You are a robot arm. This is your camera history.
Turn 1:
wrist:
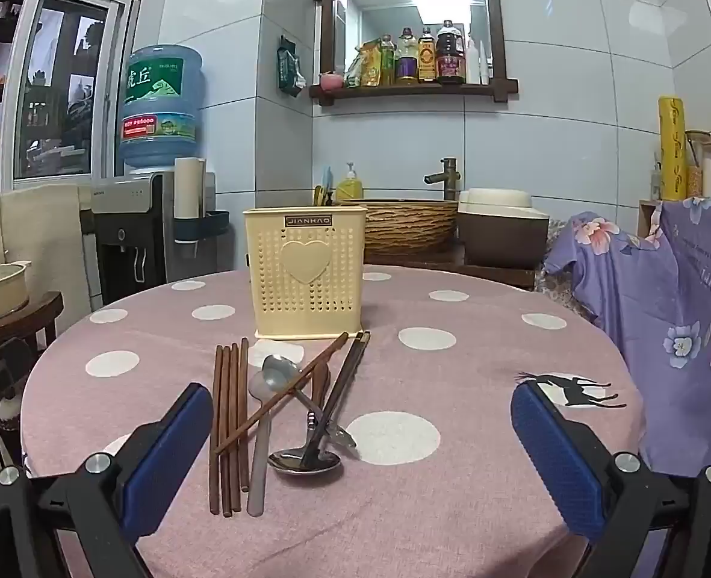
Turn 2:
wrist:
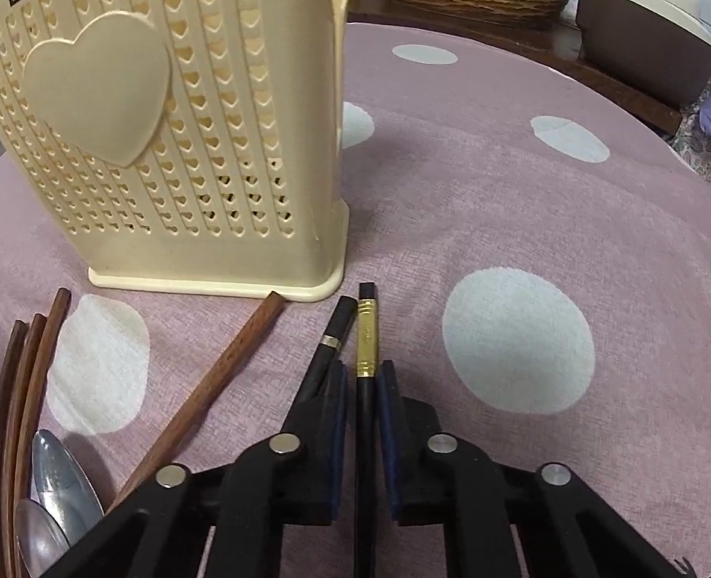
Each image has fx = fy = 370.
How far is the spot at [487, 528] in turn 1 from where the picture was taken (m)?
0.166 m
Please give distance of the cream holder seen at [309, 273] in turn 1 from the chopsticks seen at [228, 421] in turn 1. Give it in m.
0.201 m
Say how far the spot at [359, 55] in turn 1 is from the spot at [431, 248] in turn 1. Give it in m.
0.791 m
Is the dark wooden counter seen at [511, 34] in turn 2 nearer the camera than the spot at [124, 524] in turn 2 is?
no
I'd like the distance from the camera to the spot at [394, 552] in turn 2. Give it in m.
0.094 m
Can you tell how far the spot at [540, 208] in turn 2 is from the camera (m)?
0.184 m
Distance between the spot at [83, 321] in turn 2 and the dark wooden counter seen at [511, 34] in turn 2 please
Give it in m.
0.603 m
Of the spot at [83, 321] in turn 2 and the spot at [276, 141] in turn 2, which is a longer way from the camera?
the spot at [83, 321] in turn 2
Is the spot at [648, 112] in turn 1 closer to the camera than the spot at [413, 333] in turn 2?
no
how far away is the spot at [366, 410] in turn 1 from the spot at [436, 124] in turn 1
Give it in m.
1.190 m
